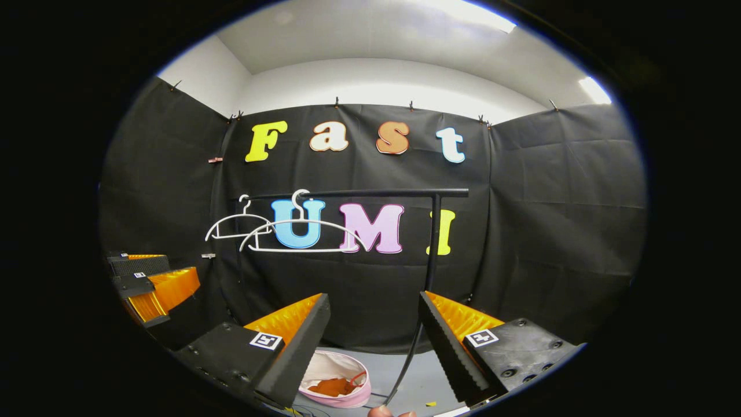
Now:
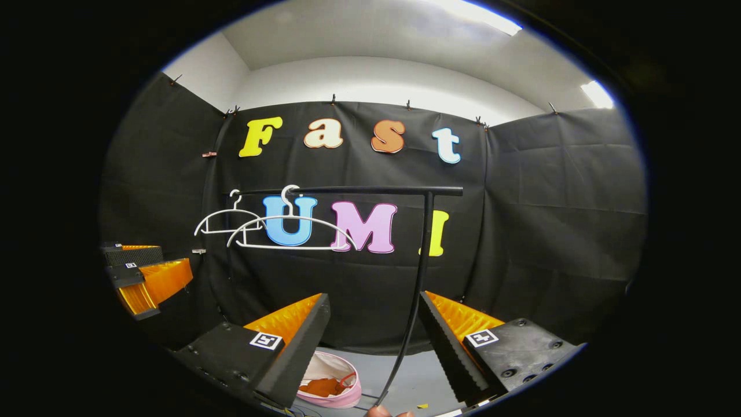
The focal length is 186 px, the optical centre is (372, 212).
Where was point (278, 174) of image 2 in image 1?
[285, 178]
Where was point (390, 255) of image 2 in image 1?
[398, 255]
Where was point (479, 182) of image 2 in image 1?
[484, 180]
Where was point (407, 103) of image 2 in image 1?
[410, 104]
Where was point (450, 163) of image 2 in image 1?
[455, 162]
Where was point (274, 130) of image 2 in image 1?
[279, 134]
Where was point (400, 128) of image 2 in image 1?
[404, 129]
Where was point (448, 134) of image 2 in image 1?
[452, 134]
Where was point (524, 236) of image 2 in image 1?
[530, 233]
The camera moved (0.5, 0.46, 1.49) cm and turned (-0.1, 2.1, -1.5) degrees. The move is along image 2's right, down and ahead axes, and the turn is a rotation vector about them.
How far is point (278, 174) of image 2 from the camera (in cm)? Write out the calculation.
Same point in image 1: (285, 178)
Lens distortion: too large to triangulate
Depth by eye ≈ 95.9 cm
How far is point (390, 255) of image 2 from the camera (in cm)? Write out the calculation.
Same point in image 1: (398, 255)
Lens distortion: small
With the camera's turn undone = (398, 255) rotated by (0.1, -2.1, 1.5) degrees = (390, 255)
Parallax in x = 390 - 390 = 0 px, too small to triangulate
Depth by eye ≈ 100.6 cm
